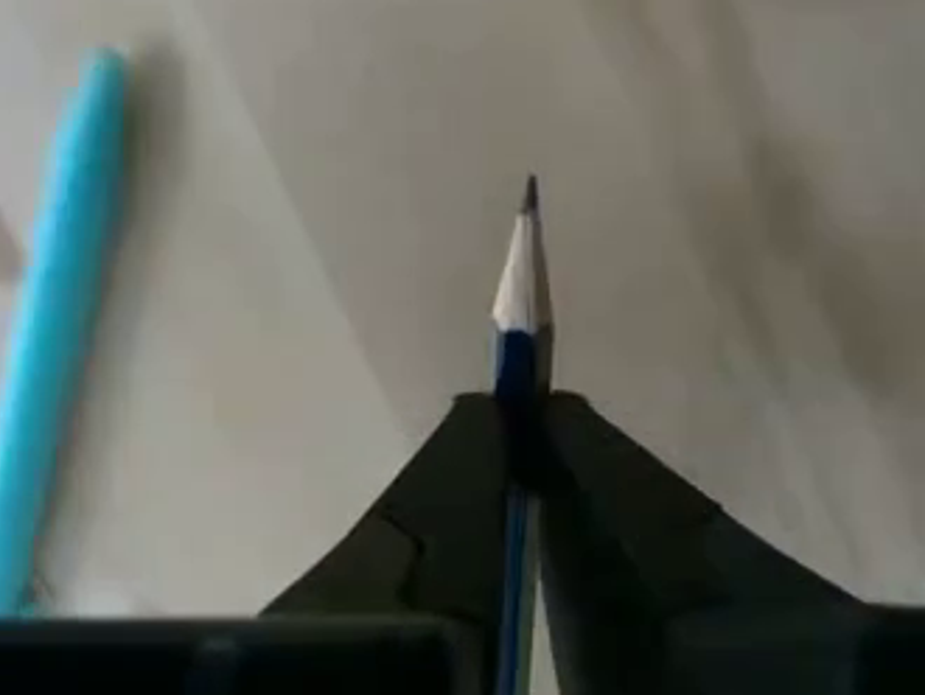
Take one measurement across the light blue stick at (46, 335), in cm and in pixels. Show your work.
Physical size ≈ 1.1 cm
Edge pixels: (11, 328), (88, 345)
Size in the image = √((88 − 11)² + (345 − 328)²) = 79 px
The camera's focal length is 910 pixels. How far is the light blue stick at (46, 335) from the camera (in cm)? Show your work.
Distance = focal length × physical size ÷ size in the image = 910 × 1.1 ÷ 79 = 12.7 cm
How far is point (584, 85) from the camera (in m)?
0.113
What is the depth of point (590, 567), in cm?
7.2
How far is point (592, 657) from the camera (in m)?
0.074
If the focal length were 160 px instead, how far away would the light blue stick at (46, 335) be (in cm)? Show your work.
Distance = focal length × physical size ÷ size in the image = 160 × 1.1 ÷ 79 = 2.2 cm
